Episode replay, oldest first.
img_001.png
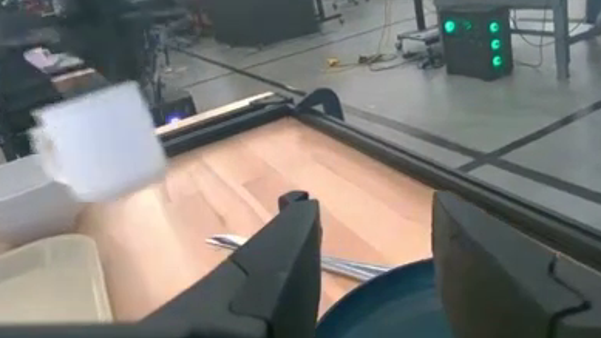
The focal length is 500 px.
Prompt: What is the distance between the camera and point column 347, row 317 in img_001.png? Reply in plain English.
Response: That's 0.33 m.

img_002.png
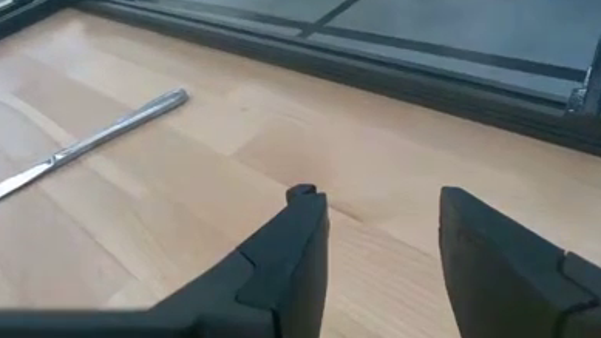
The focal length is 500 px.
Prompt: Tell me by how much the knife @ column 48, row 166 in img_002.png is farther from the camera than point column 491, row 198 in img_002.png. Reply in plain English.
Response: That's about 0.15 m.

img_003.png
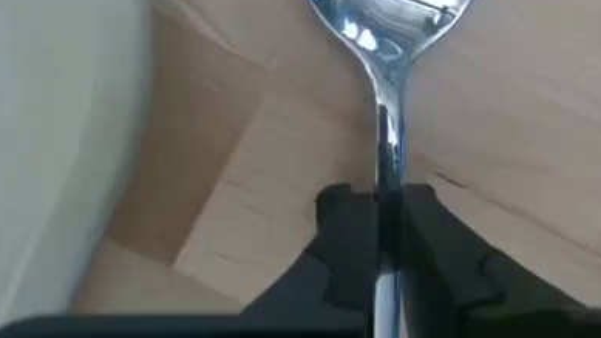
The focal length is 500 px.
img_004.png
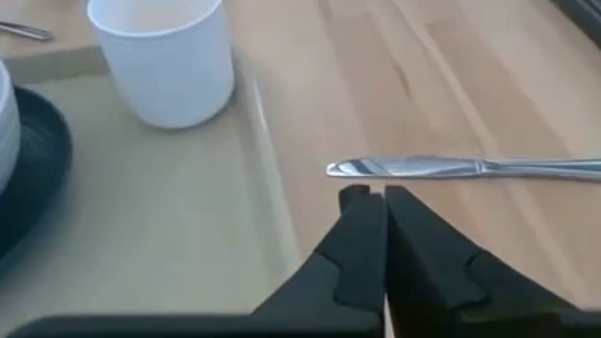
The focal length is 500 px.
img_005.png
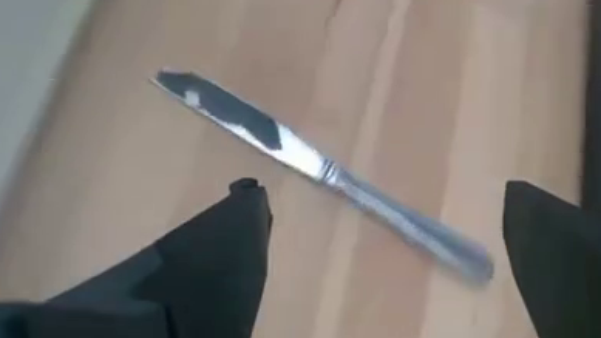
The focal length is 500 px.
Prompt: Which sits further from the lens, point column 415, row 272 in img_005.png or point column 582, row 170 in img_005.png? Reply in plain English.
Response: I think point column 582, row 170 in img_005.png.

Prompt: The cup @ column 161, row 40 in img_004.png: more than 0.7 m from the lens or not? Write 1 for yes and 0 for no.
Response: 0

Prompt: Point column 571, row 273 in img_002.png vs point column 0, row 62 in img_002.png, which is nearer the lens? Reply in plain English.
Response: Point column 571, row 273 in img_002.png is in front.

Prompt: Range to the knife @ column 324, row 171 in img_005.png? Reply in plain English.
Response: Roughly 0.27 m.

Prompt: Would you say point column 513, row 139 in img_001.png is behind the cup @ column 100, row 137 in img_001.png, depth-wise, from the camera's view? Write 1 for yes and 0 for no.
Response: 1

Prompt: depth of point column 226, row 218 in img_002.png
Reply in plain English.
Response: Maybe 0.30 m.

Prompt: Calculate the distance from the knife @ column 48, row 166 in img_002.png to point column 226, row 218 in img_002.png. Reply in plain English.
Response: roughly 0.18 m

